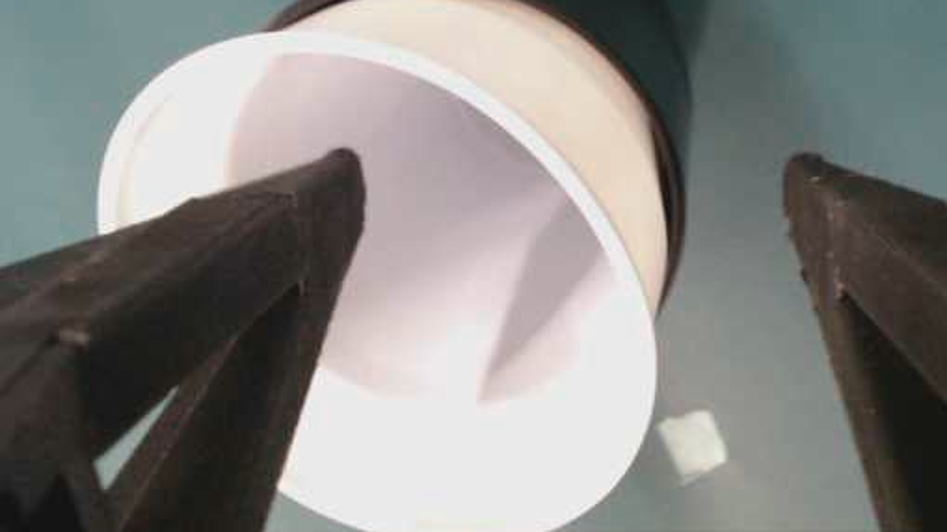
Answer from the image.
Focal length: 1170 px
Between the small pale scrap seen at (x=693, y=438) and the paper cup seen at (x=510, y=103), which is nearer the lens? the paper cup
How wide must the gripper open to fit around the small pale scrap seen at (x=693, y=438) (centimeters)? ~1.2 cm
